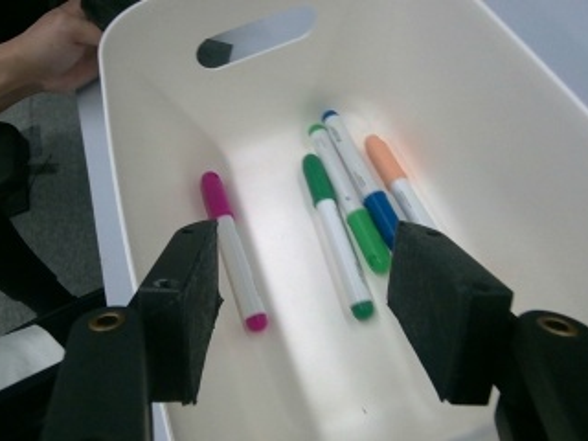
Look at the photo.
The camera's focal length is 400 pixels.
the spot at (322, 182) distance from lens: 0.30 m
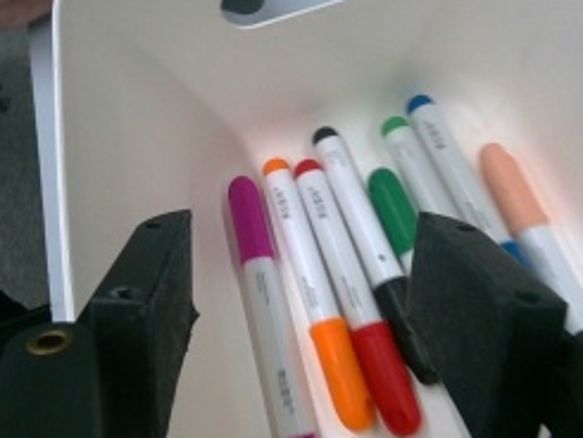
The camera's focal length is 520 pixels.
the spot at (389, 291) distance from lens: 0.23 m
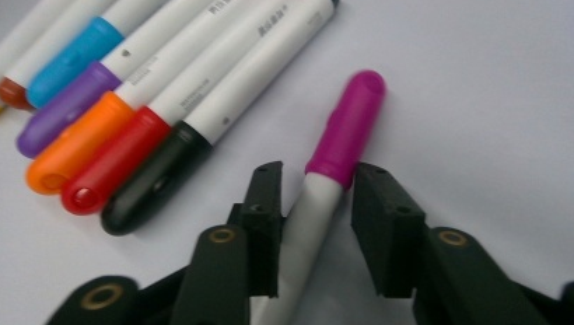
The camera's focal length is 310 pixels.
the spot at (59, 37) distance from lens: 0.14 m
